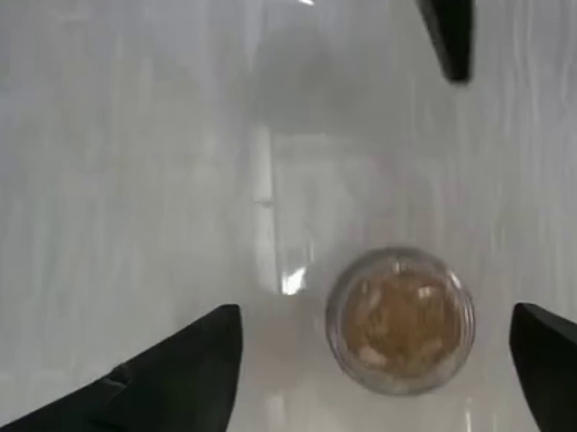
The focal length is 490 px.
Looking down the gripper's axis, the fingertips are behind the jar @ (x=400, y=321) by 0.008 meters.
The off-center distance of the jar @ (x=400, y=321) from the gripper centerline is 0.004 meters right.
